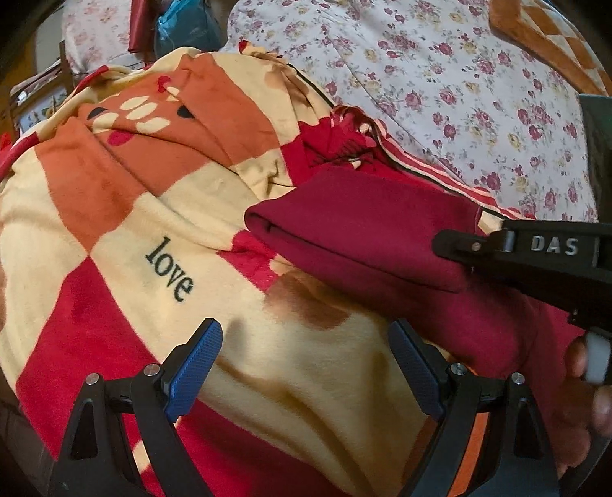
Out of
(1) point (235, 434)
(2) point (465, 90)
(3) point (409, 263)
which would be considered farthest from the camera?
(2) point (465, 90)

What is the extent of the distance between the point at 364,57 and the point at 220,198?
0.328m

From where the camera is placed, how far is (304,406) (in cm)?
9.1

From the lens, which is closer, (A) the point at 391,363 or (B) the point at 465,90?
(A) the point at 391,363

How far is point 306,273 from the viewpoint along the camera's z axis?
0.518 ft

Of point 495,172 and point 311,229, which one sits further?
point 495,172

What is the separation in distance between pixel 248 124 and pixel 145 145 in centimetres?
11.5

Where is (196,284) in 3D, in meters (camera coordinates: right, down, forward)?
(-0.076, 0.019, 0.149)

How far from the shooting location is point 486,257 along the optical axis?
0.319ft

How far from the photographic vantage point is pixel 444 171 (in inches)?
10.65

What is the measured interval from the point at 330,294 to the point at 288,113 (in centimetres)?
23.0

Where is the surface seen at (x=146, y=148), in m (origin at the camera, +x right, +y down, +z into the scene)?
(-0.144, -0.098, 0.160)

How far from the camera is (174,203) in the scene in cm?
16.5

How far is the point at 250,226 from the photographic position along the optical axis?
177 millimetres

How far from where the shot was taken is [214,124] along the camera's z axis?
20.1 cm

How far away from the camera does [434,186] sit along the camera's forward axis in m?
0.261

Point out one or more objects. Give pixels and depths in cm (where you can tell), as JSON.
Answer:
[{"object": "small maroon T-shirt", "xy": [367, 233], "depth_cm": 14.3}, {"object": "orange checked mat", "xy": [551, 34]}, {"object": "floral bedsheet", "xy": [439, 84], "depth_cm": 23.9}]

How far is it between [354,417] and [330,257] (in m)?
0.093
